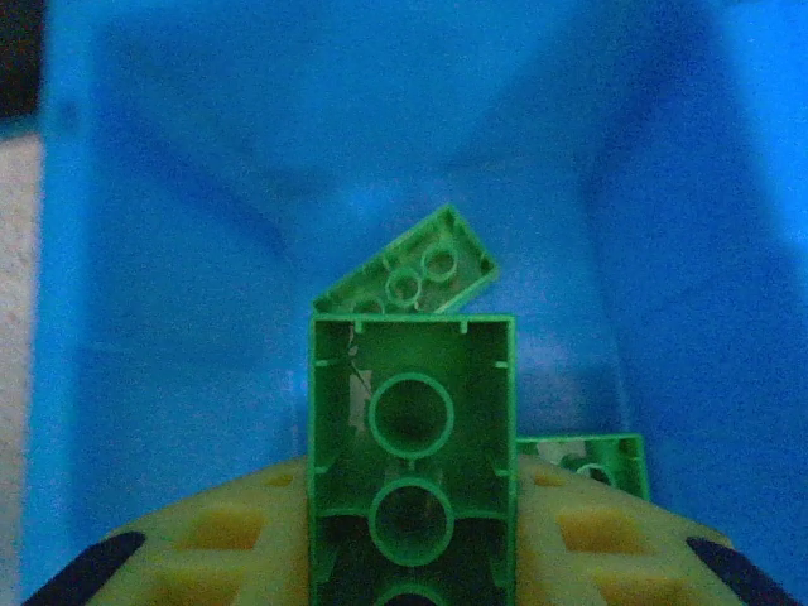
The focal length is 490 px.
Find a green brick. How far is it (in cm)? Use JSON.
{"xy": [413, 415], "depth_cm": 8.6}
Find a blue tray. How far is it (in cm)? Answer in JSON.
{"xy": [245, 145], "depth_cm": 16.3}
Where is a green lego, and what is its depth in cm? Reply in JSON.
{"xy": [610, 457], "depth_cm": 15.9}
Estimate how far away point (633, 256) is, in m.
0.151
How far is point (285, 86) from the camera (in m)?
0.141
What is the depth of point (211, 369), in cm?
14.3
